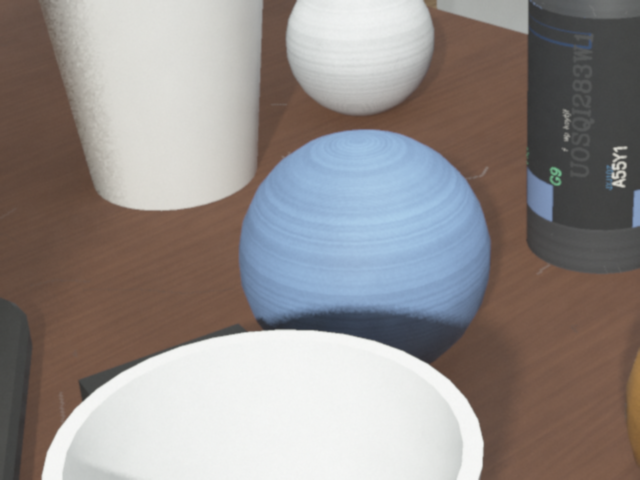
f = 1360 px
<question>From the camera, how far is the ball at <366, 244>? Give it in inches. Number only.</question>
<answer>12.9</answer>
<question>From the camera, how far is the spot at pixel <282, 339>? Give it in inches. Number only.</question>
<answer>9.5</answer>
<question>From the camera, how far is the spot at pixel <54, 120>? Give it in inches. Number only.</question>
<answer>21.4</answer>
